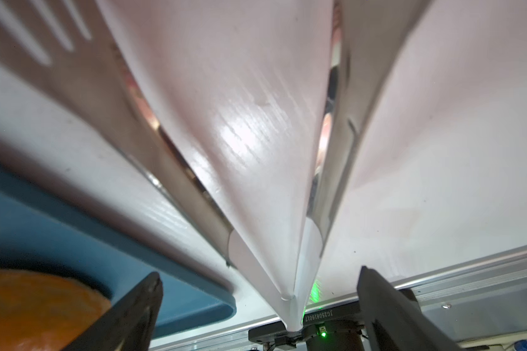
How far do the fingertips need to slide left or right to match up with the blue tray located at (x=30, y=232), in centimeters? For the blue tray located at (x=30, y=232): 13.0 cm left.
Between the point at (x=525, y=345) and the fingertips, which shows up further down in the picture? The point at (x=525, y=345) is further down in the picture.
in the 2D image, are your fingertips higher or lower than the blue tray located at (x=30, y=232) In the 2D image, the fingertips appear lower than the blue tray located at (x=30, y=232).
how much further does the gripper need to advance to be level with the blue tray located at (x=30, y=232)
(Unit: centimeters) 2.5 cm in the pointing direction.
